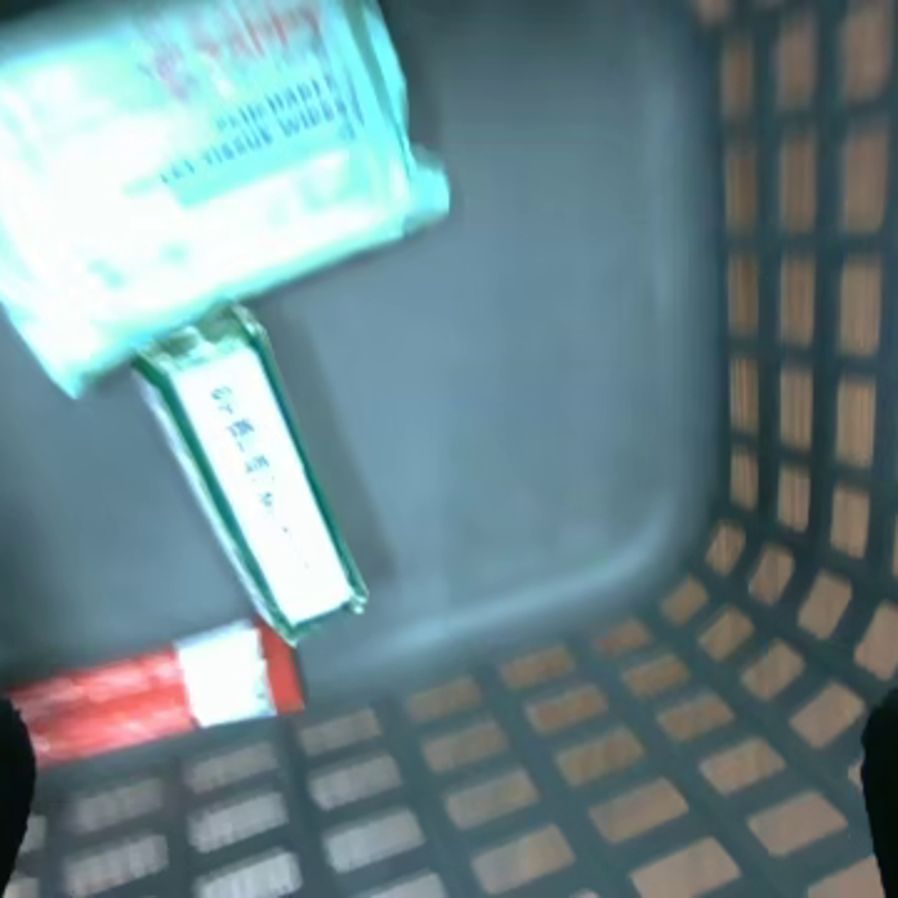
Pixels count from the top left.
- For a person standing where the camera is and facing the same way, which hand, right or left, is farther from the red packet near (213, 682)?
- Right.
- Which way should the camera turn, left or right, for the red packet near (213, 682) to leave the frame before whatever is at the centre of the current view does?
- Right.
